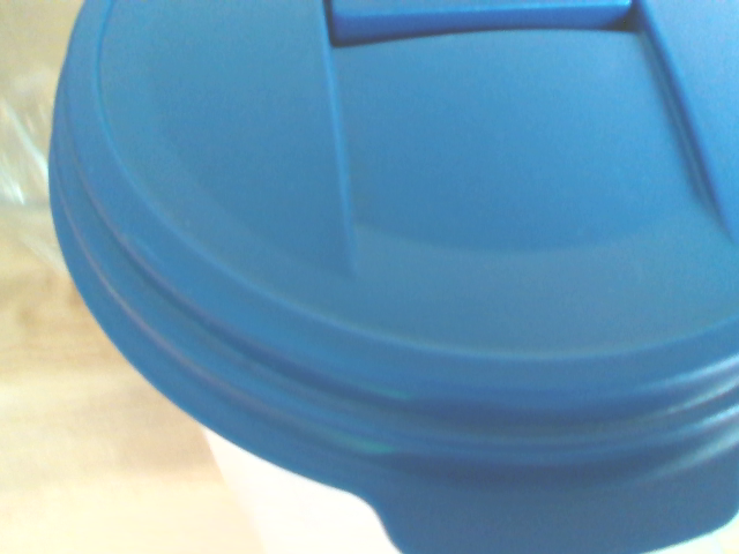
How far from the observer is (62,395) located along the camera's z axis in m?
0.352

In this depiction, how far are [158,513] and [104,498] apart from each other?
0.027m

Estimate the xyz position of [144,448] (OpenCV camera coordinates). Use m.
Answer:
(-0.113, 0.089, 0.353)

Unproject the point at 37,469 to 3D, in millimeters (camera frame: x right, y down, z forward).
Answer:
(-161, 96, 341)

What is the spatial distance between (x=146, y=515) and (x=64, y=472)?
0.045m

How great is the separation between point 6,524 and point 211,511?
0.094 metres

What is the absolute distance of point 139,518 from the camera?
0.342 m

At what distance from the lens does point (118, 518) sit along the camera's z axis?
34.0 centimetres

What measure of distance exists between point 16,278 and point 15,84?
0.110 metres

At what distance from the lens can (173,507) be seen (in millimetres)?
347

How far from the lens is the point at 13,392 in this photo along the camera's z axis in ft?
1.143

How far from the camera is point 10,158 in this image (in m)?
0.374

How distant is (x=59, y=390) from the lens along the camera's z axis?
0.352 metres

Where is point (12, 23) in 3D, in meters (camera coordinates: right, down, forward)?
(-0.203, -0.140, 0.399)

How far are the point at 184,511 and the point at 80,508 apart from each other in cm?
4.8

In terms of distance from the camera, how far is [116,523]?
339 millimetres

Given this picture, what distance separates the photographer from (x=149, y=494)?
1.137 ft
